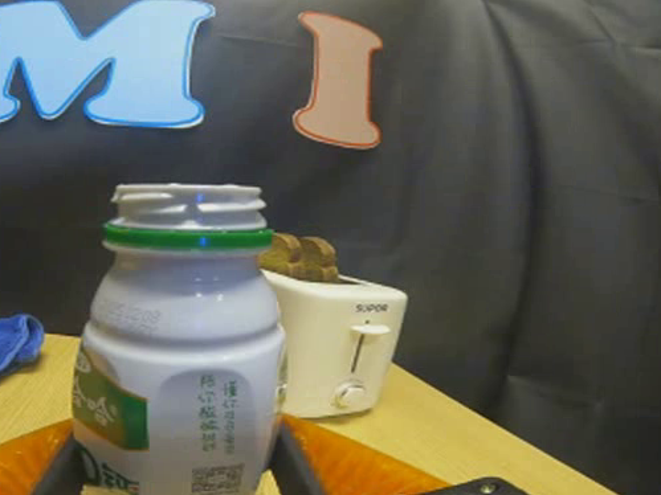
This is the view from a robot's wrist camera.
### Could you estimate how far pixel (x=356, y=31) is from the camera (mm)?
Roughly 612mm

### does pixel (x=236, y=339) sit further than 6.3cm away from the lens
Yes

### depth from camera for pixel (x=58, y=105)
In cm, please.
Roughly 40.5cm

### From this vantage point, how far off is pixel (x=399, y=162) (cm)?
Roughly 64.0cm

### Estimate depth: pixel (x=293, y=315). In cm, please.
Roughly 35.2cm

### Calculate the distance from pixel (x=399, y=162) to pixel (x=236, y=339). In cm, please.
Roughly 59.6cm

